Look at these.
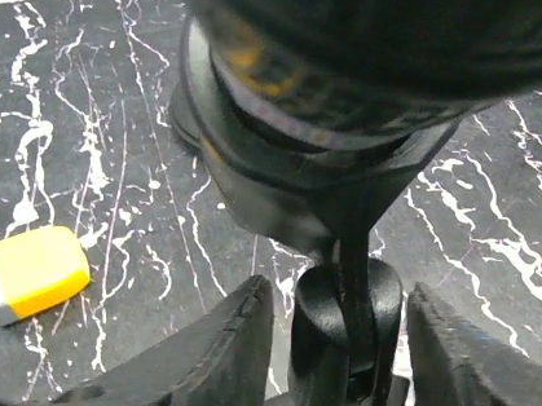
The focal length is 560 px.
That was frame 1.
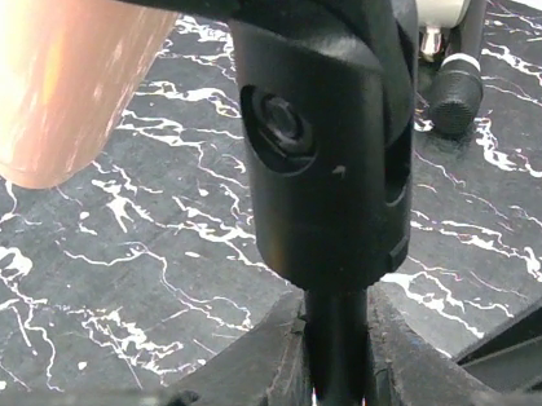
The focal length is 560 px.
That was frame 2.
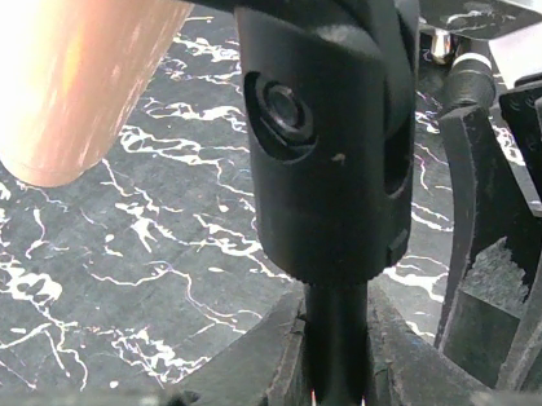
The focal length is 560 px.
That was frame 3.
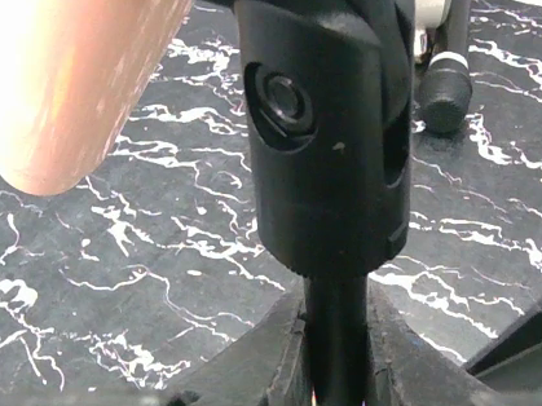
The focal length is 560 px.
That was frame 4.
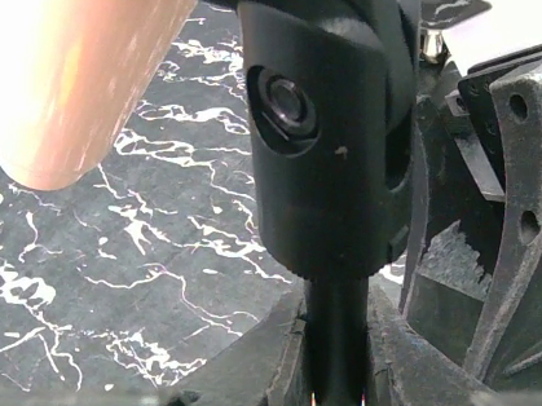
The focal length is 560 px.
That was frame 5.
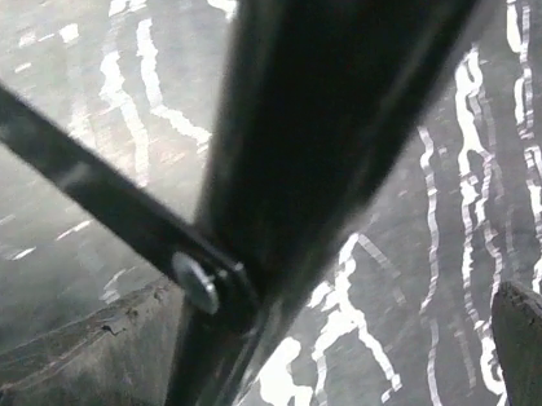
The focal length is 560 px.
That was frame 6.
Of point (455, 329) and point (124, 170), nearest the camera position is point (124, 170).
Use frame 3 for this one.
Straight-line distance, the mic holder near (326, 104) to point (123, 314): 36 cm.
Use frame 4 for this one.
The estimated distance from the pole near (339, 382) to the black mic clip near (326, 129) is 6 cm.
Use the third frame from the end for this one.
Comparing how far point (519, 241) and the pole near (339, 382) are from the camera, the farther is point (519, 241).
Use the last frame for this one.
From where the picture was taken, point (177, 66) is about 20 cm away.
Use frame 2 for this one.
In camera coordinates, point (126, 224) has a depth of 44 cm.
